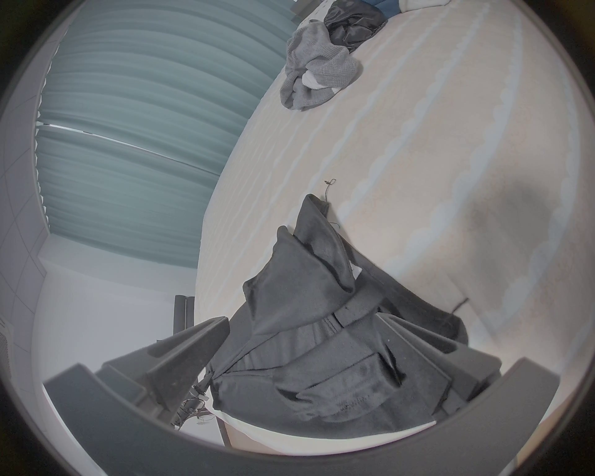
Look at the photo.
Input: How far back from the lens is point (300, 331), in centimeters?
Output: roughly 17.0 centimeters
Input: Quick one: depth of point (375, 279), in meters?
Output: roughly 0.123 meters
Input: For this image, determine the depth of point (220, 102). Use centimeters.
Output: roughly 95.7 centimeters
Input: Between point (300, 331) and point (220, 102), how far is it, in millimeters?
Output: roughly 1549 millimeters
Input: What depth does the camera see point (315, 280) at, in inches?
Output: roughly 6.1 inches
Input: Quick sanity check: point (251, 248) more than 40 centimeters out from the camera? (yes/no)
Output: no
